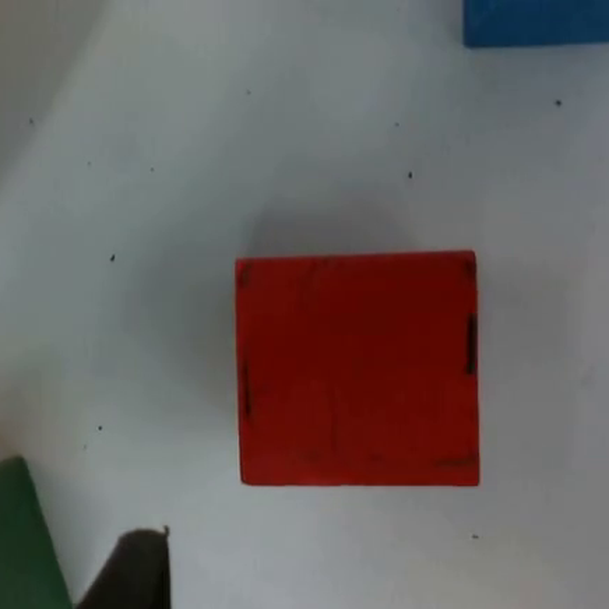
the neat square est. width: 0.049 m
est. distance the neat square seen at (359, 369) to the blue cube seen at (556, 21): 0.095 m
